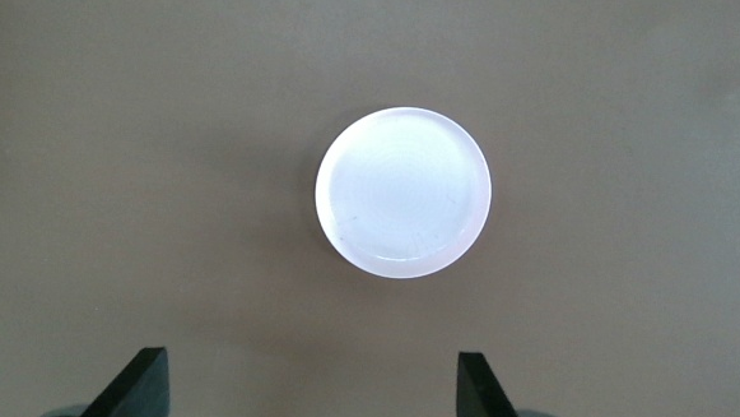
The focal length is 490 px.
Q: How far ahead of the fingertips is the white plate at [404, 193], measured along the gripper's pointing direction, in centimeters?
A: 37.3
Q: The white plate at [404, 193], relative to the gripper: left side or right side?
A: right
